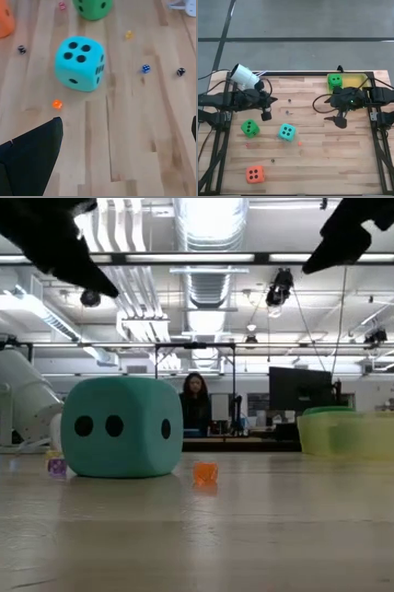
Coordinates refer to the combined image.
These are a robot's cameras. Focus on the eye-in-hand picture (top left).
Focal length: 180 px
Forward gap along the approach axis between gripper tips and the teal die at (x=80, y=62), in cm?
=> 22.0 cm
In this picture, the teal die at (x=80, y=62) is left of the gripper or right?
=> left
